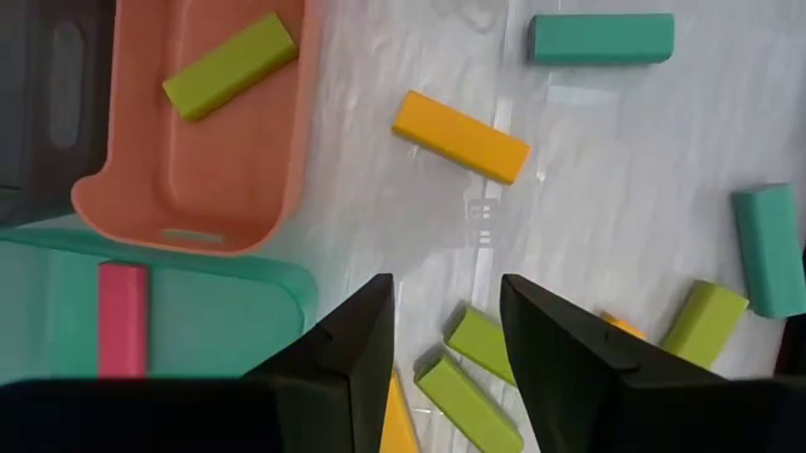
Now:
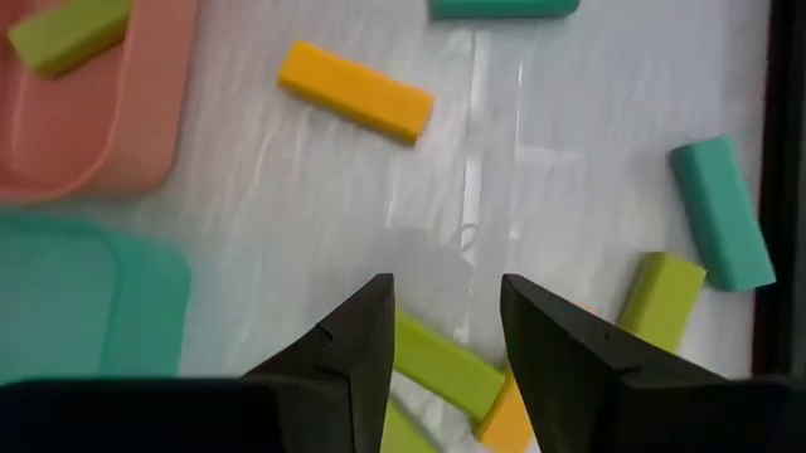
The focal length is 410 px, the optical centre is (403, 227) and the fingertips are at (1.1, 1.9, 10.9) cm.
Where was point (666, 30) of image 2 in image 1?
[748, 75]
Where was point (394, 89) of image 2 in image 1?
[495, 141]
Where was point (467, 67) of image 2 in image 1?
[558, 111]
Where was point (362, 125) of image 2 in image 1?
[464, 166]
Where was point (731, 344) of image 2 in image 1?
[760, 360]
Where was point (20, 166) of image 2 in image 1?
[180, 208]
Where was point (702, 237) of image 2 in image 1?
[750, 269]
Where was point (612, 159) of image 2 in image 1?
[677, 199]
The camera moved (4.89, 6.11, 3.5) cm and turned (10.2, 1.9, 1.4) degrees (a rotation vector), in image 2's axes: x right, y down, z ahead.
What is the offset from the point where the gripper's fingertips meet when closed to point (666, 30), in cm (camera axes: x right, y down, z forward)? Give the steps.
Match in image 1: (748, 75)
Lens distortion: small
Corrected for the turn = (748, 75) rotated by (-10.2, -1.9, -1.4) degrees = (707, 149)
Shift in y = 149 - 30 = 119 px
Pixels from centre = 149 - 227 = -78 px
Depth = (focal length * move down - pixels from centre * move ahead) / shift = (410 * 6.11 - (-78) * 3.5) / 119 = (2505.1 - (-273)) / 119 = 2778.1 / 119 = 23.3 cm
Right of the camera: about 15.2 cm
Down from the camera: about -11.4 cm
From the fingertips = (right, down, depth) - fingertips = (15.2, -11.4, 23.3) - (1.1, 1.9, 10.9) = (14.1, -13.3, 12.4) cm
If I closed now, would that point be between the fingertips? no
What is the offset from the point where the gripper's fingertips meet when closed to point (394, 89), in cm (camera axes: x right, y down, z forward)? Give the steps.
Match in image 1: (495, 141)
Lens distortion: small
Corrected for the turn = (495, 141) rotated by (-10.2, -1.9, -1.4) degrees = (478, 214)
Shift in y = 214 - 89 = 125 px
Pixels from centre = 214 - 227 = -13 px
Depth = (focal length * move down - pixels from centre * move ahead) / shift = (410 * 6.11 - (-13) * 3.5) / 125 = (2505.1 - (-45.5)) / 125 = 2550.6 / 125 = 20.4 cm
Right of the camera = (x - centre x) * depth / focal length = (394 - 403) * 20.4 / 410 = -0.4 cm
Down from the camera = (y - centre y) * depth / focal length = (89 - 227) * 20.4 / 410 = -6.9 cm
From the fingertips = (right, down, depth) - fingertips = (-0.4, -6.9, 20.4) - (1.1, 1.9, 10.9) = (-1.5, -8.8, 9.5) cm
If I closed now, would that point be between the fingertips? no
